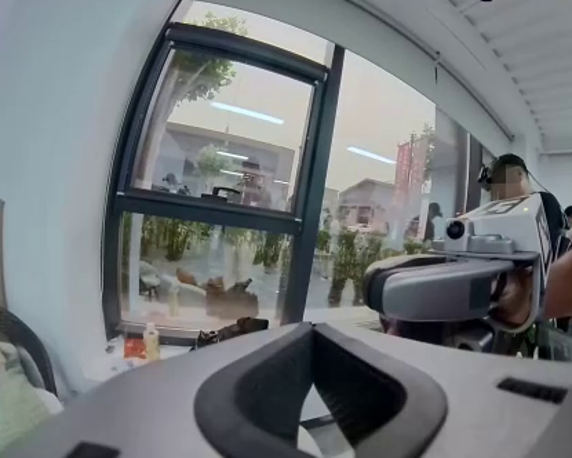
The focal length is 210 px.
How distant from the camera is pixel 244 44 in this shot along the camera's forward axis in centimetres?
84.2

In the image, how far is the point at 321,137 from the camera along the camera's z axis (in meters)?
0.997

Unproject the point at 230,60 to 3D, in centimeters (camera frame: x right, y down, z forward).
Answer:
(-30.2, -85.0, 87.3)

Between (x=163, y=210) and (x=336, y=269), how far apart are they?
3.173 ft

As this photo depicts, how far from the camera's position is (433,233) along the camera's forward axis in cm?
147.2

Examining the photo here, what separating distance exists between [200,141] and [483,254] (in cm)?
105.5

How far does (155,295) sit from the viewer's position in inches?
38.21

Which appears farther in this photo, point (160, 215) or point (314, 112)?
point (314, 112)

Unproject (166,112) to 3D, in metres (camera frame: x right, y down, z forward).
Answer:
(-0.574, -0.536, 0.842)

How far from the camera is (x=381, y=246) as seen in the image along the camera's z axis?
1.294 meters

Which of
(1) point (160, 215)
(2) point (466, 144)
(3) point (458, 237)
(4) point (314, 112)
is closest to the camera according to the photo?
(3) point (458, 237)

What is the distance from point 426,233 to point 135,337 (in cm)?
201.2

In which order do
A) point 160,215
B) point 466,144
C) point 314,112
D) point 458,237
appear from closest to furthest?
point 458,237, point 160,215, point 314,112, point 466,144

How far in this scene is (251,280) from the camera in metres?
1.093

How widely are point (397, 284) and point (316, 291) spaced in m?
1.141

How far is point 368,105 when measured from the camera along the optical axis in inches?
43.98

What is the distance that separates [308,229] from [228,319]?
65.0 centimetres

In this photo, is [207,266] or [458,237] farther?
[207,266]

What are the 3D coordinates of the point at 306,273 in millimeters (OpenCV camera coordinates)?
(104, 231, 1051)

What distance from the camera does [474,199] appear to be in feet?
5.131

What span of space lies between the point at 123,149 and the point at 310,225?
3.073ft

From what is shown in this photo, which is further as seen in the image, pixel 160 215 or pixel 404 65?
pixel 404 65

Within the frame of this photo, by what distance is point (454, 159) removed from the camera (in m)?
1.471
